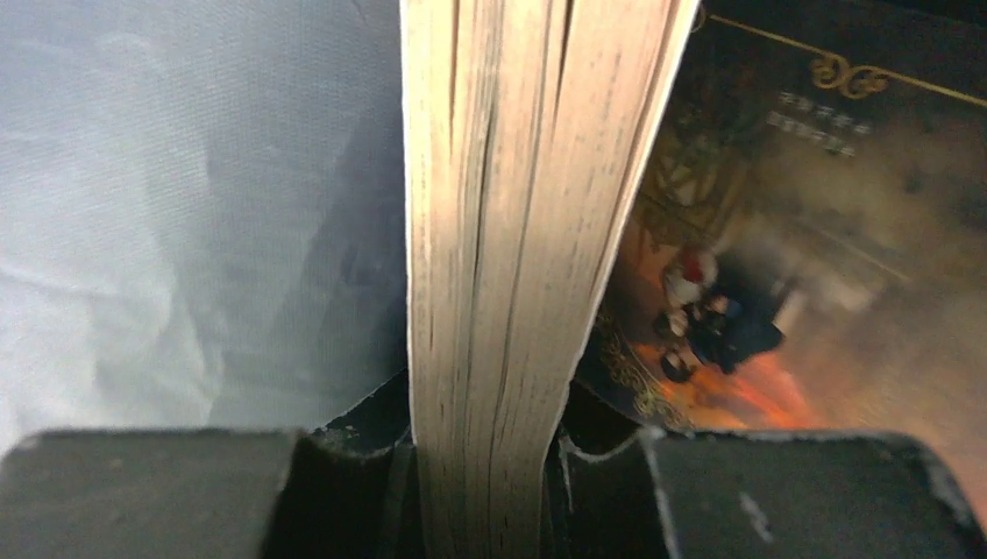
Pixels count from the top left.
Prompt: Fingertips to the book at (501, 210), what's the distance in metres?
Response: Approximately 0.091 m.

